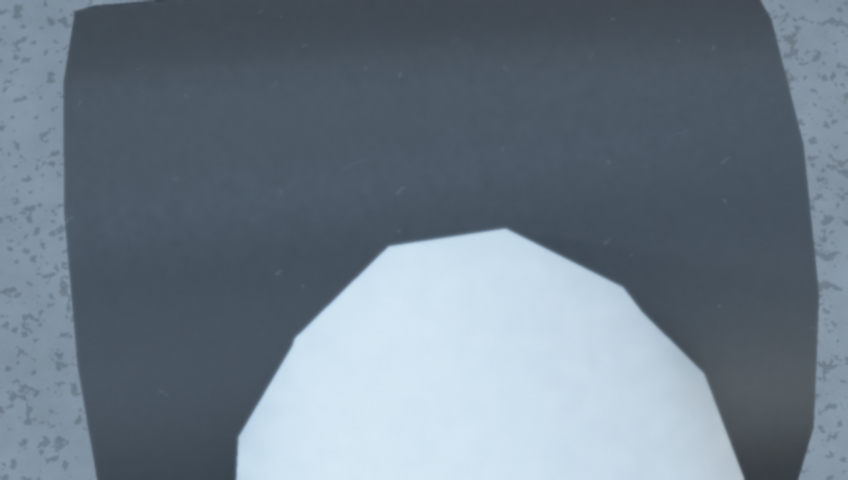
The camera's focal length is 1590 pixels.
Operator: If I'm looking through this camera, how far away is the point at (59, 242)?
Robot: 81.0 cm.
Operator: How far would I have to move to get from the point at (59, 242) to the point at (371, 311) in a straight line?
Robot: 59.2 cm.
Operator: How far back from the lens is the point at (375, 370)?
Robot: 23.8 cm.
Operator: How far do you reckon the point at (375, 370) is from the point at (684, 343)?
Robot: 5.3 cm.
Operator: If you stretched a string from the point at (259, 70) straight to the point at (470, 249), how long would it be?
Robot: 4.7 cm.
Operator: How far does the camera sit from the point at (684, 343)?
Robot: 25.6 cm.
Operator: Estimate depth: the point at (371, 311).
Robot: 24.5 cm.
